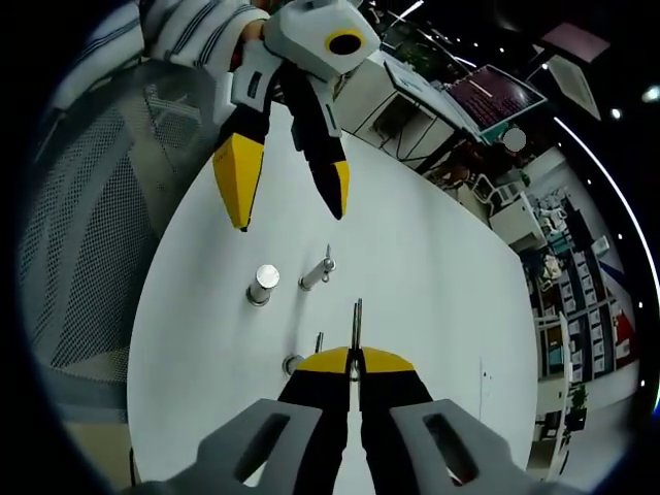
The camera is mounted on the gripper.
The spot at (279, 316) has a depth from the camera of 22 centimetres.
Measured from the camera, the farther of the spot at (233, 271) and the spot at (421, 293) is the spot at (421, 293).
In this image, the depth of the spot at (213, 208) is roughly 22 centimetres.
